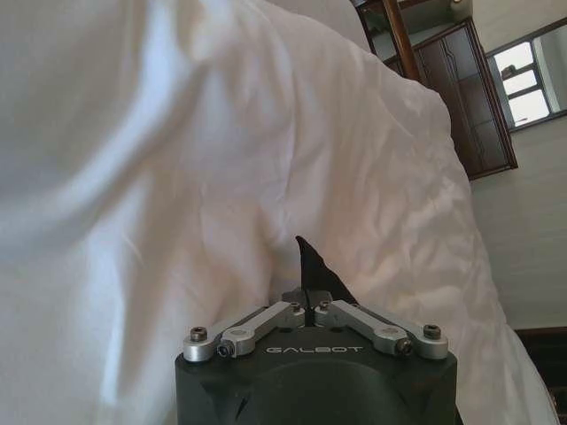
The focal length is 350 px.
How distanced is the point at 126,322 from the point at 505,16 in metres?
3.60

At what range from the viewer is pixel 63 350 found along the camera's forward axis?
0.406 feet

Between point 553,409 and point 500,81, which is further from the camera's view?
point 500,81

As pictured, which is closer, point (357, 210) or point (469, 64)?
point (357, 210)

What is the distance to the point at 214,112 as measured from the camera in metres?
0.17

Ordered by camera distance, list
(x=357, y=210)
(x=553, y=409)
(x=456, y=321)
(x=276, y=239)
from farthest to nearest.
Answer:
(x=553, y=409)
(x=456, y=321)
(x=357, y=210)
(x=276, y=239)

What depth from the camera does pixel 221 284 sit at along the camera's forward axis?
0.19m

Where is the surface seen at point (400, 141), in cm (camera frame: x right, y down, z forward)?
(18.0, -12.1, 54.5)

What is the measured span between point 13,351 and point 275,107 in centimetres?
16.7

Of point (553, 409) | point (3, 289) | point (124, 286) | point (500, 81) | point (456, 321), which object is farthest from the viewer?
point (500, 81)

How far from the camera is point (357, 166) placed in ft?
1.17

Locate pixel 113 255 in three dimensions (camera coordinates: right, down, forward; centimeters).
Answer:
(-6.9, 1.5, 13.9)

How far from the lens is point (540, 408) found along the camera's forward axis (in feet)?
3.88

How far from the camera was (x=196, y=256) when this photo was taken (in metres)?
0.17

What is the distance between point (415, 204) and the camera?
1.886ft

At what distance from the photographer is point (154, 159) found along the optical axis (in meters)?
0.15

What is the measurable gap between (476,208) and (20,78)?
3649mm

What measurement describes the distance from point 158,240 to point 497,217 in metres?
3.62

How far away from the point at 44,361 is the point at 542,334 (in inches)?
156.78

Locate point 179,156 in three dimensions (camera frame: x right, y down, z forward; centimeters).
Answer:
(-4.8, -2.8, 15.8)

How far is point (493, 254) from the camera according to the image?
3276 millimetres

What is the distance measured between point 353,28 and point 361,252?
1.23 meters
